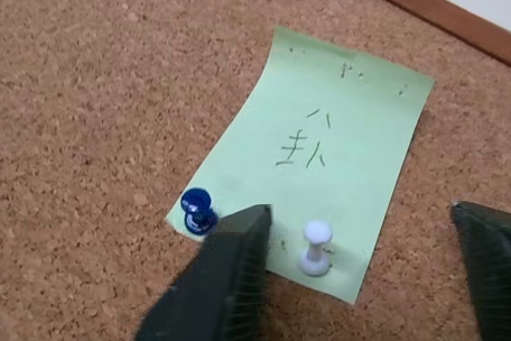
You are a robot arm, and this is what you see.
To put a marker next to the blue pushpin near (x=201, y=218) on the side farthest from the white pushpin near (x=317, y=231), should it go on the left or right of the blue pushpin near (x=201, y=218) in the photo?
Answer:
left
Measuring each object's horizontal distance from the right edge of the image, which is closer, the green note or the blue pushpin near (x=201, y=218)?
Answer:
the green note
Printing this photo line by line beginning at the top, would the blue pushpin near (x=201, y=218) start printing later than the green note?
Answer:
yes
